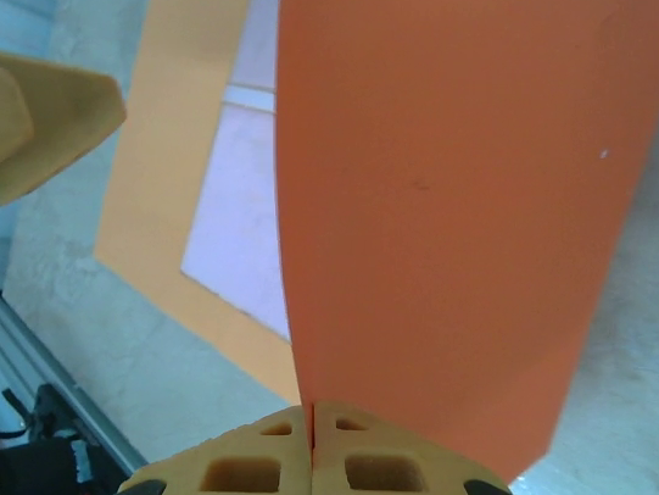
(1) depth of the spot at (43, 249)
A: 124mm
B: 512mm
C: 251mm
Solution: B
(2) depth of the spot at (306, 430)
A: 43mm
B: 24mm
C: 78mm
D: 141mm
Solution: C
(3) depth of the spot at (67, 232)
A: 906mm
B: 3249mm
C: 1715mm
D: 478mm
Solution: D
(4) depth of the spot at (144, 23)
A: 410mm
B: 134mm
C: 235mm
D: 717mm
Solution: A
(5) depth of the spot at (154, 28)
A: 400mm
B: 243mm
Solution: A
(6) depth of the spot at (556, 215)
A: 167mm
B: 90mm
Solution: A
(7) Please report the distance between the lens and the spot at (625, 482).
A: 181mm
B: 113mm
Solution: A
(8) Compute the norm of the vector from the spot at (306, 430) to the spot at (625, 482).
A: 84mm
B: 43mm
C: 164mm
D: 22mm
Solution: C
